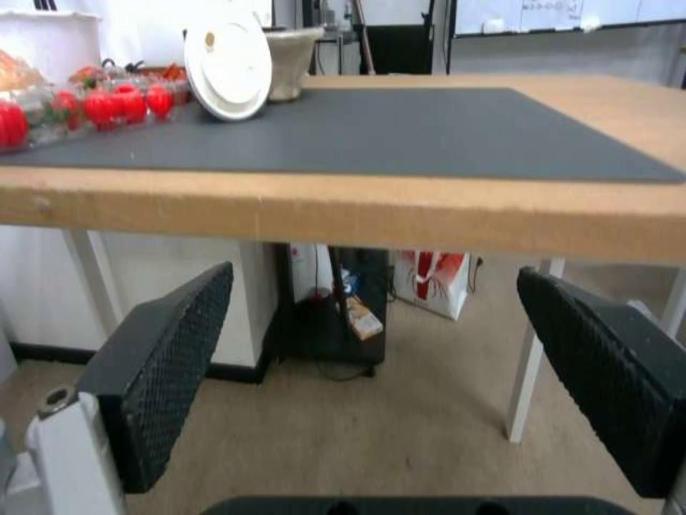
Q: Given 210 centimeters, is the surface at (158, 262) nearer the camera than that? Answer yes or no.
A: Yes
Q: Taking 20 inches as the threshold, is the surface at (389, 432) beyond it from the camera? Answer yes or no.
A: Yes
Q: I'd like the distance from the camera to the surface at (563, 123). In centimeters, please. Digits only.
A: 30.6
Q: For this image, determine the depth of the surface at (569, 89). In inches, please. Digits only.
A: 19.6
